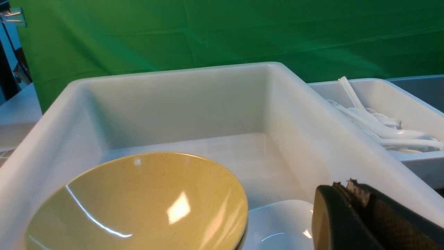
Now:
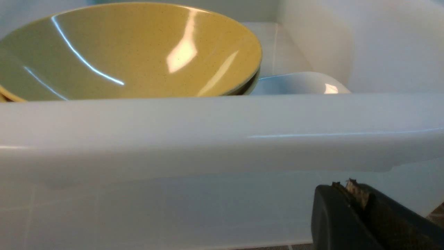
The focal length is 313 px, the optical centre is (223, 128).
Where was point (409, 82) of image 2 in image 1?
hidden
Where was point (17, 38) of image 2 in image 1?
[38, 221]
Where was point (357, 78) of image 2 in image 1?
hidden
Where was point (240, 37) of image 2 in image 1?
[230, 181]
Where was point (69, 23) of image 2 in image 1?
[80, 187]
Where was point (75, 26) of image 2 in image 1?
[86, 188]
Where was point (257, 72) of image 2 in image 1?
[245, 230]
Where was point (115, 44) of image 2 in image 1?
[121, 195]
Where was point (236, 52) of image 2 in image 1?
[227, 196]
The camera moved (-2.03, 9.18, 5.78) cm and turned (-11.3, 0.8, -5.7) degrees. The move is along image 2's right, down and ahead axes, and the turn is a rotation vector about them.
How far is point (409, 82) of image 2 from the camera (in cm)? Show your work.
Same point in image 1: hidden, so can't triangulate
Estimated depth ~ 29.8 cm
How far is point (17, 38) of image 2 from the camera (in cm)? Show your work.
Same point in image 1: (38, 221)
Lens distortion: small
Corrected for the turn = (38, 221) rotated by (11.3, -0.8, 5.7) degrees = (33, 139)
Parallax in y = 139 - 38 = 101 px
Pixels from centre = 139 - 128 = 11 px
Depth = (focal length * move down - pixels from centre * move ahead) / parallax = (313 * 9.18 - 11 * 5.78) / 101 = (2873.34 - 63.58) / 101 = 2809.76 / 101 = 27.8 cm
